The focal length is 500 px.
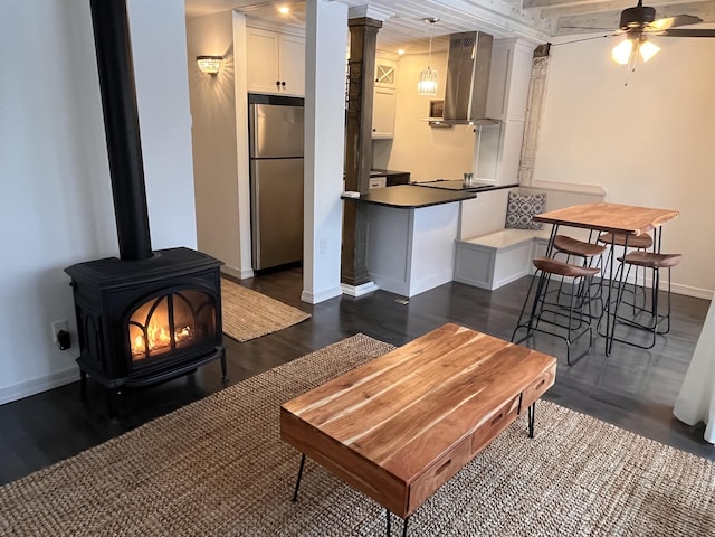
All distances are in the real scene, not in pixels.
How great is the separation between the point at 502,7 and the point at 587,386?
3387 mm

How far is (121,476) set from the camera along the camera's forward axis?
211 centimetres

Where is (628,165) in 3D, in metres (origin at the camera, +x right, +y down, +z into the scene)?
(2.80, -1.07, 5.12)

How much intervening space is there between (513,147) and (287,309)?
10.6 feet

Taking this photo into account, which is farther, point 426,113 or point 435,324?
point 426,113

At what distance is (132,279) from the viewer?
7.88ft

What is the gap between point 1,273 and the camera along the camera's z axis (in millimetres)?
2508

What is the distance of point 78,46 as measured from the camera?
255 centimetres

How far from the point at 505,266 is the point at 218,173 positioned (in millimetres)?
2981

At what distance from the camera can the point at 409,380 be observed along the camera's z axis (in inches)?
81.4

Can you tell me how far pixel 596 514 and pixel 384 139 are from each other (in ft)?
18.6

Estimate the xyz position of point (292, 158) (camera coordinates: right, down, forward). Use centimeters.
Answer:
(-65, -110, 495)

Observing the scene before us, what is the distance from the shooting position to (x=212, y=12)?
171 inches

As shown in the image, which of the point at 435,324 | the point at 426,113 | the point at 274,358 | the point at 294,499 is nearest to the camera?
the point at 294,499

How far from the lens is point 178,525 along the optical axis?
1866mm

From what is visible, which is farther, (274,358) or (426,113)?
(426,113)

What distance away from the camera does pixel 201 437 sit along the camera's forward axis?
2.39 metres

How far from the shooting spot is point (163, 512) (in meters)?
1.92

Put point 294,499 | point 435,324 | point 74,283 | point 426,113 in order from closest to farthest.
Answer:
1. point 294,499
2. point 74,283
3. point 435,324
4. point 426,113

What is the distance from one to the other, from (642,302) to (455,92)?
8.99 feet

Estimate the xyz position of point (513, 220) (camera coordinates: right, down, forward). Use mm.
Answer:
(1772, -540, 5633)

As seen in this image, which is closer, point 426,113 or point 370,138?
point 370,138

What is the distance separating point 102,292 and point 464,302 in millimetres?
3049
